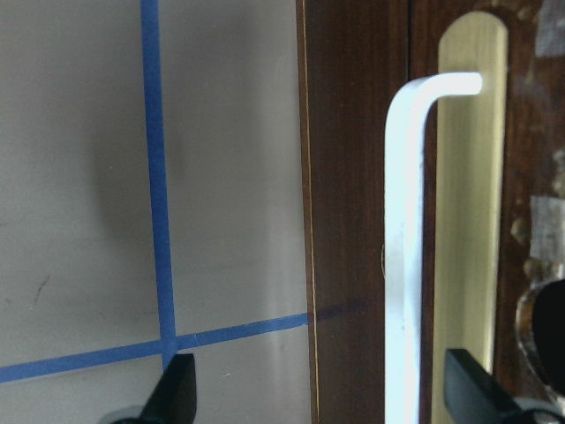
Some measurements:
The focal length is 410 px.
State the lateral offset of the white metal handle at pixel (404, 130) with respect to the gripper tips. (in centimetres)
right 2.7 centimetres

